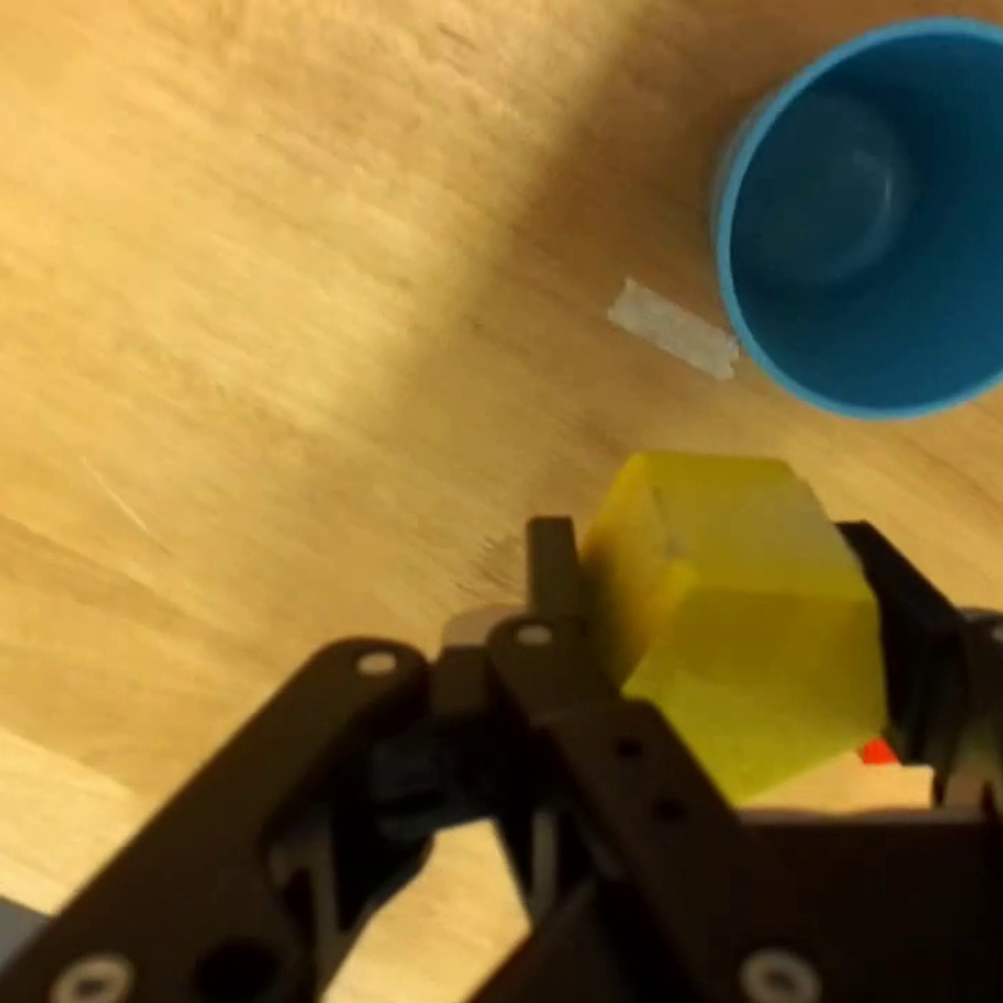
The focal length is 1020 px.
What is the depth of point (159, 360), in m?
0.319
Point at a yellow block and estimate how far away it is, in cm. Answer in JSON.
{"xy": [736, 601], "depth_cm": 13.0}
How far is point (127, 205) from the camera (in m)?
0.301
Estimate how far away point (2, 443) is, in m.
0.330
